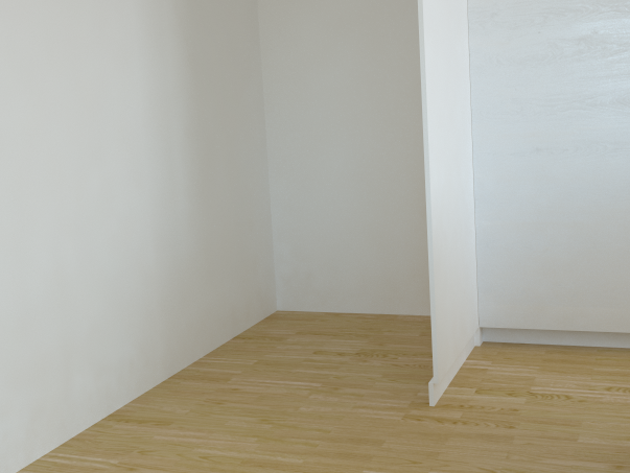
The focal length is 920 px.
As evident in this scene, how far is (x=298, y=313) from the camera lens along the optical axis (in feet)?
18.8

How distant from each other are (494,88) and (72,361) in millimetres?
2404

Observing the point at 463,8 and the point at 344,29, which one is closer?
the point at 463,8

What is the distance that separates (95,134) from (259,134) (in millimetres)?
1807

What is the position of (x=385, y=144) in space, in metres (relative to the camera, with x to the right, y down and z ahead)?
(0.41, -0.54, 5.45)

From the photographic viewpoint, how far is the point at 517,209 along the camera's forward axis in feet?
15.3

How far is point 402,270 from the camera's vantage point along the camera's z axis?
554 cm

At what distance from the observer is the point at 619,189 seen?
449 centimetres

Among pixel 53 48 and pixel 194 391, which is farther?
pixel 194 391

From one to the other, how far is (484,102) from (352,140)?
3.54 ft

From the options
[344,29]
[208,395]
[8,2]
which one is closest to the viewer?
[8,2]

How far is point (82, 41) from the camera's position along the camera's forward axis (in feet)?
12.5

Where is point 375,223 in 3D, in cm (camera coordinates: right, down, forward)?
(36, -8, 555)

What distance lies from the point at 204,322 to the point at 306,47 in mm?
1788

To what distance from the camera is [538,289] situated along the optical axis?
4.69m

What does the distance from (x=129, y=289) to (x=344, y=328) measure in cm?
157

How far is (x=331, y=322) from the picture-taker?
5492 millimetres

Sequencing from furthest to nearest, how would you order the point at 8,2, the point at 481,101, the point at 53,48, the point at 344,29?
the point at 344,29
the point at 481,101
the point at 53,48
the point at 8,2

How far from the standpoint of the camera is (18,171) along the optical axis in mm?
3409

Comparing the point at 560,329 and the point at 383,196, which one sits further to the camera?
the point at 383,196

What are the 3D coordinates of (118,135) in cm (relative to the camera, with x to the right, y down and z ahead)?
(-88, -45, 408)

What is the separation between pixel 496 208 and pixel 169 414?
1915mm

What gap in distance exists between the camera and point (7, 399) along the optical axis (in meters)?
3.35
